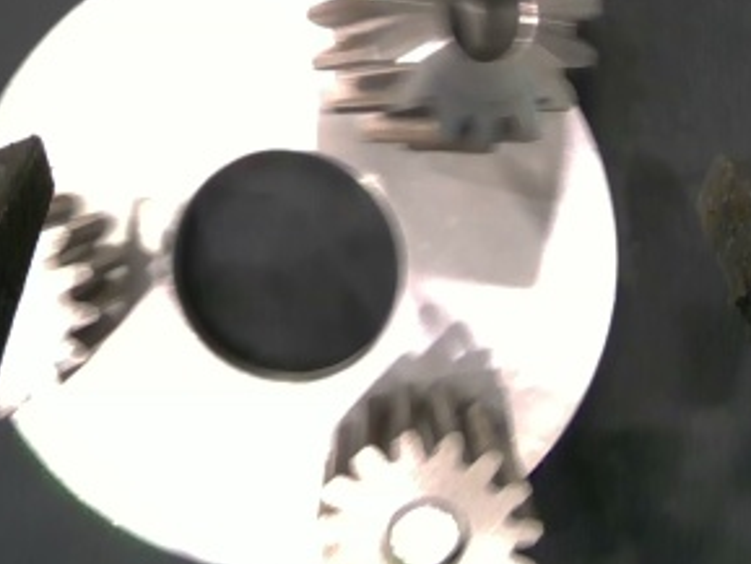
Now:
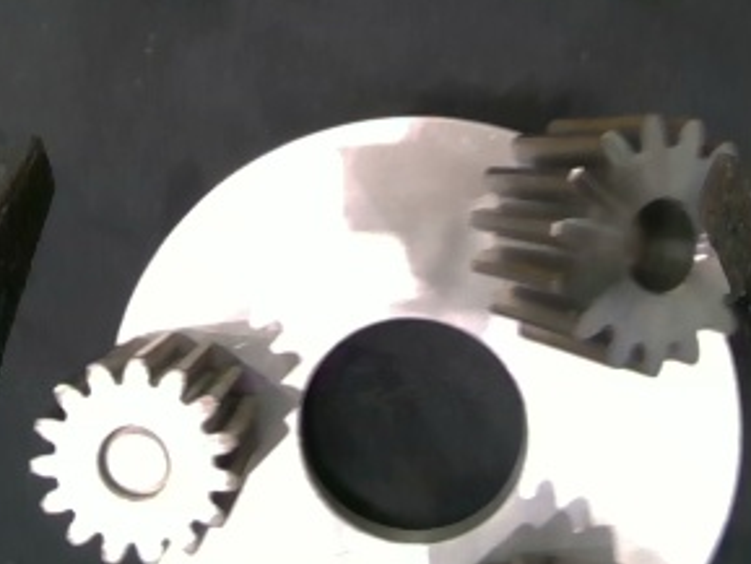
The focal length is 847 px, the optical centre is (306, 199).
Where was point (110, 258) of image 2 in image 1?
out of view
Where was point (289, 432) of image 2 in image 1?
[160, 280]
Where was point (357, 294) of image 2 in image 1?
[218, 131]
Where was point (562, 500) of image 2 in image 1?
[440, 325]
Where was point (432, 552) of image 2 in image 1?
[315, 391]
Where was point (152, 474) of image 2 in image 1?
hidden
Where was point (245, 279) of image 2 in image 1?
[103, 124]
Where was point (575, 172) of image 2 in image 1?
out of view
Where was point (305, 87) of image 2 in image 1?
out of view
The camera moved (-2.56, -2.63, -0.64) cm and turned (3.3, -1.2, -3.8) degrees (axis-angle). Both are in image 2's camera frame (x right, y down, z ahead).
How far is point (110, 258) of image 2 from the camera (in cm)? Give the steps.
Same point in image 1: out of view, so can't triangulate
Estimated depth ≈ 19.8 cm
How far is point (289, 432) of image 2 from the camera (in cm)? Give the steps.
Same point in image 1: (160, 280)
Lens distortion: small
Corrected for the turn = (160, 280) rotated by (-3.3, 1.2, 3.8) degrees = (171, 320)
Disparity in x = 171 − 289 = -118 px
Pixels from centre = 171 − 306 = -135 px
Depth = (focal length × move right − pixels from centre × move ahead) ÷ disparity = (847 × (-2.56) − (-135) × (-0.64)) ÷ (-118) = (-2168.32 − 86.4) ÷ (-118) = -2254.72 ÷ (-118) = 19.1 cm
